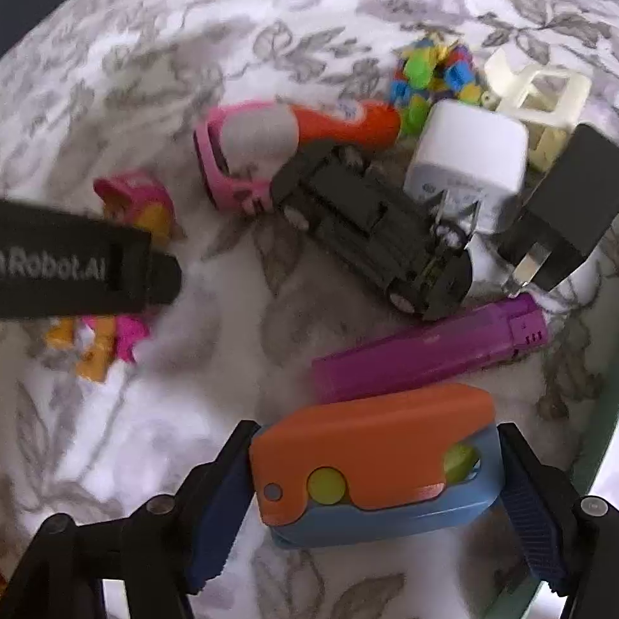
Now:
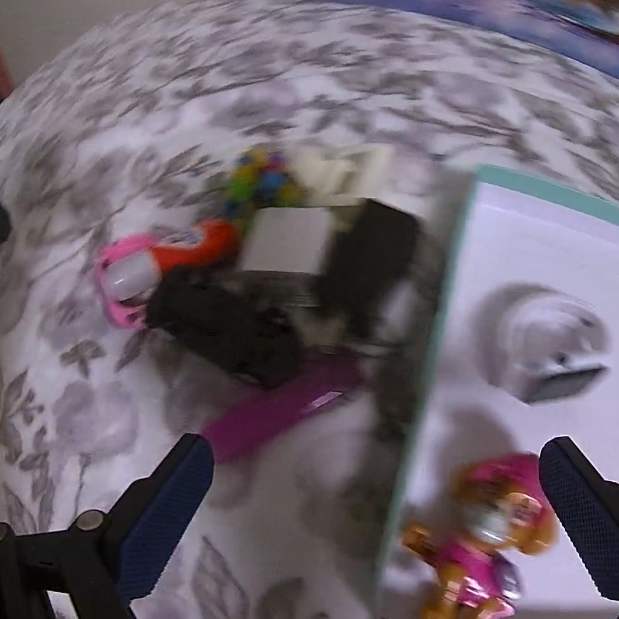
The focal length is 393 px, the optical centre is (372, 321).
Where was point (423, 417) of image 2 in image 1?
out of view
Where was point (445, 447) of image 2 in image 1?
hidden
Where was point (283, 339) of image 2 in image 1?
[452, 263]
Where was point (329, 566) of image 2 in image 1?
[444, 565]
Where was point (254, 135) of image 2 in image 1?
[413, 31]
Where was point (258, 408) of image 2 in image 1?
[406, 347]
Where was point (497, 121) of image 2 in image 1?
out of view
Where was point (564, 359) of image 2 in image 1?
out of view
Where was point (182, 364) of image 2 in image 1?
[297, 268]
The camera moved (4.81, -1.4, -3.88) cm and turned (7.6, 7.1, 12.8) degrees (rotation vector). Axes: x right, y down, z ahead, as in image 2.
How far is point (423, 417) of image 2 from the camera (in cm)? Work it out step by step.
Same point in image 1: out of view, so can't triangulate
Depth ≈ 14.2 cm
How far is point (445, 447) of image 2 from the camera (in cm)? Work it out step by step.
Same point in image 1: hidden, so can't triangulate
Depth ≈ 16.2 cm
